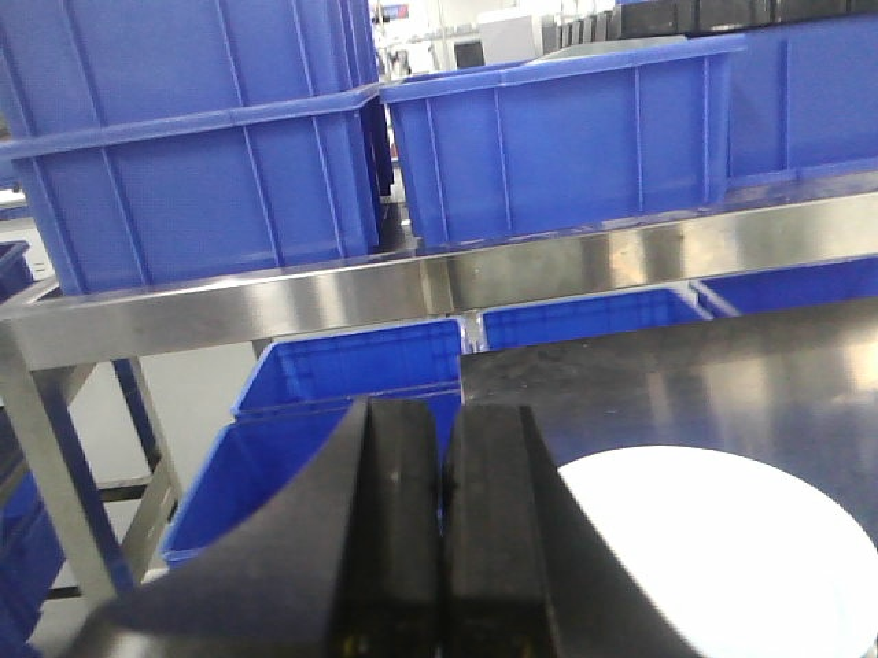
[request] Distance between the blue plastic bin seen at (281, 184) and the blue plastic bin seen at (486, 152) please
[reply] 20.4 cm
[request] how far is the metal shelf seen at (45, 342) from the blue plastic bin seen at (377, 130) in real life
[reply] 41.9 cm
